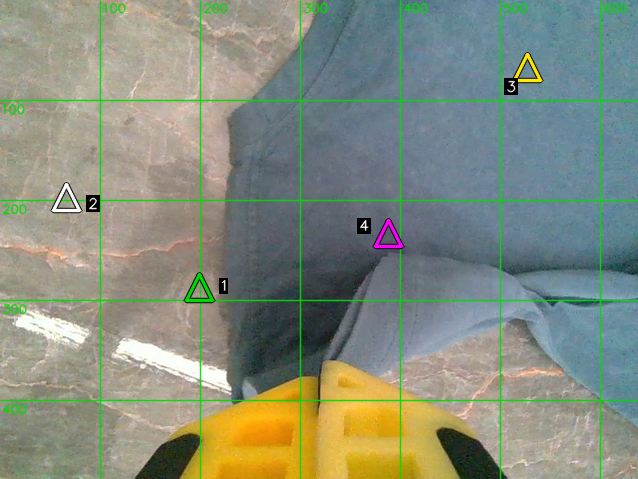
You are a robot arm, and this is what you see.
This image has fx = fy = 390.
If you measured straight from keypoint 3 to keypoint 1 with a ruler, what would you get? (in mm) About 270 millimeters, straight-line.
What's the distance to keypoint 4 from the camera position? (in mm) Approximately 262 millimeters.
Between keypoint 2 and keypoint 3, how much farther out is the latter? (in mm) Around 77 millimeters, I think.
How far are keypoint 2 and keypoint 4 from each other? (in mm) Roughly 188 millimeters in a straight line.
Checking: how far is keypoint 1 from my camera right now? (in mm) Maybe 228 millimeters.
